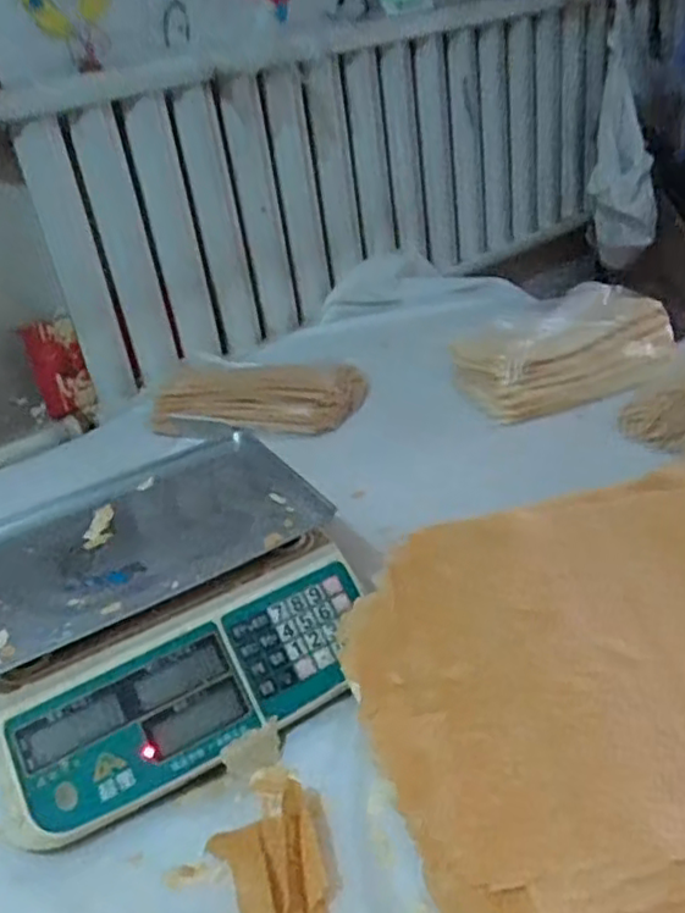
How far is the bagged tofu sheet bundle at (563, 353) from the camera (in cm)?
104.0
